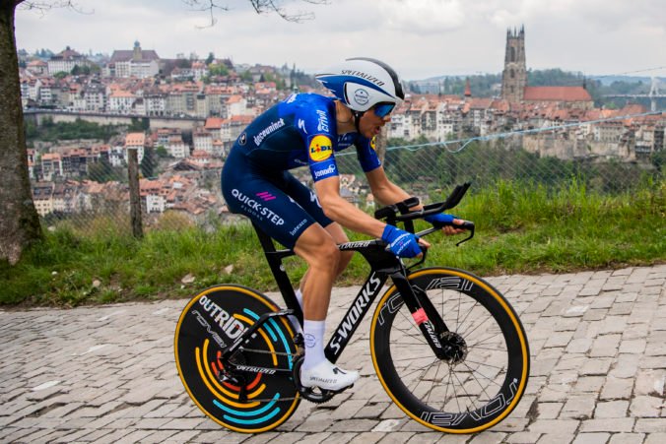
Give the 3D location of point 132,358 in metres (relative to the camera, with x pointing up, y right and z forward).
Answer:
(-1.15, -1.68, 6.37)

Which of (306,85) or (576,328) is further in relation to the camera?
(306,85)

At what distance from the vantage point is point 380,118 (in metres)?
3.92

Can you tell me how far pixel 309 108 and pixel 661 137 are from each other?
6.29m

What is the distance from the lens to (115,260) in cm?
947

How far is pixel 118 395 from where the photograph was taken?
18.0ft

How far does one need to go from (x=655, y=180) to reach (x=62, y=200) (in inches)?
324

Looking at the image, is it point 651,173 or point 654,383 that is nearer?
point 654,383

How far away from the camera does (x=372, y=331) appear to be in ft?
13.3

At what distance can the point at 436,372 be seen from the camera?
426cm

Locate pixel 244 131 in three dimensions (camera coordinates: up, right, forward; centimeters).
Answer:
(51, -50, 430)

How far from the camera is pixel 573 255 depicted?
7.29m

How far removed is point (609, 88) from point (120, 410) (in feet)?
116

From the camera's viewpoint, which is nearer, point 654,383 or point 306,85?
point 654,383

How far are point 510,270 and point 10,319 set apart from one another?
213 inches

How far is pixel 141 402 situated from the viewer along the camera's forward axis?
5.27 m

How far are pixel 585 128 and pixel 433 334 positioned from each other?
265 inches

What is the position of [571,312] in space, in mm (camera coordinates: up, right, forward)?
(-699, 1843, 5863)

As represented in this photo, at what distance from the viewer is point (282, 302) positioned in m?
7.63

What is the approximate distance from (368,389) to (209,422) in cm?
102

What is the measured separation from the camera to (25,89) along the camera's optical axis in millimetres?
46531

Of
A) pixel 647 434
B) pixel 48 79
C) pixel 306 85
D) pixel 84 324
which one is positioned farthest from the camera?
pixel 48 79

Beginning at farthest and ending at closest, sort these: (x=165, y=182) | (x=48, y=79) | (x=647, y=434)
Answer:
(x=48, y=79) → (x=165, y=182) → (x=647, y=434)
